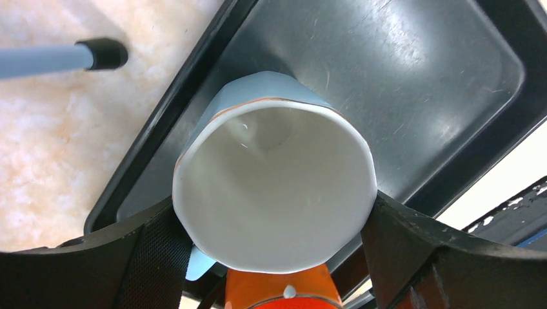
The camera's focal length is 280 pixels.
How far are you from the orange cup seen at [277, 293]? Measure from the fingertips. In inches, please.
2.9 in from the fingertips.
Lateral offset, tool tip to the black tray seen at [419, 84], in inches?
4.4 in right, approximately.
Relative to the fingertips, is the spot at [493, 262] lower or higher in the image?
In the image, the spot at [493, 262] appears lower than the fingertips.
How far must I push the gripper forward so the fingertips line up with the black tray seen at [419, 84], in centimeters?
Approx. 10.1 cm.
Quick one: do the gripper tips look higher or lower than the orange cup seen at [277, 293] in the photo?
In the photo, the gripper tips appear higher than the orange cup seen at [277, 293].
